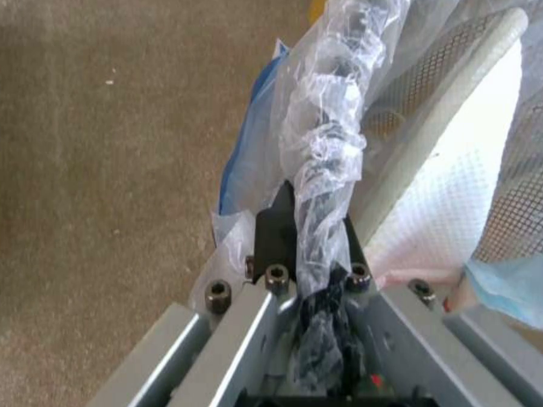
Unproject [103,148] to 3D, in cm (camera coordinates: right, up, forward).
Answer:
(-27.1, 6.7, 47.2)

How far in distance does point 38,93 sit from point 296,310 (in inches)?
21.99

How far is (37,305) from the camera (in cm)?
37.3

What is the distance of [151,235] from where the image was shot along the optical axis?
17.63 inches

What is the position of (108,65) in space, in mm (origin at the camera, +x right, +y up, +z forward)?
(-296, 187, 530)

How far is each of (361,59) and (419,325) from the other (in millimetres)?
79

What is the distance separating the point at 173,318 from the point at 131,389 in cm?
1.9

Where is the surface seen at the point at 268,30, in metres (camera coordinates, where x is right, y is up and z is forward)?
(-0.007, 0.313, 0.709)

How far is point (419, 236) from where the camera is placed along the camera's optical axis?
17.3 cm

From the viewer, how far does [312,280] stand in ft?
0.333

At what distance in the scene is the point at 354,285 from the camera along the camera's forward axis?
0.099 metres

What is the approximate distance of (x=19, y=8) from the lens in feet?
1.683

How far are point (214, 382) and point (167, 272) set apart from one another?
0.399m

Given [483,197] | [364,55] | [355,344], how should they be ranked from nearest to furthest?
1. [355,344]
2. [364,55]
3. [483,197]

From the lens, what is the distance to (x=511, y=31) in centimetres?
14.6

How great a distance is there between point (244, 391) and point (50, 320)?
0.413m

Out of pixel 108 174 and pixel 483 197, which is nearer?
pixel 483 197

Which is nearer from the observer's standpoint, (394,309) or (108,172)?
(394,309)

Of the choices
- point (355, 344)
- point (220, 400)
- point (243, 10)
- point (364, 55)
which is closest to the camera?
point (220, 400)

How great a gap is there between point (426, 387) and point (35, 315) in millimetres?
456

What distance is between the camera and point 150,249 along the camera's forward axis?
0.440 m

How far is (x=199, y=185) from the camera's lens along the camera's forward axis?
0.505m

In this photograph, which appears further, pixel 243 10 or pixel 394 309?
pixel 243 10
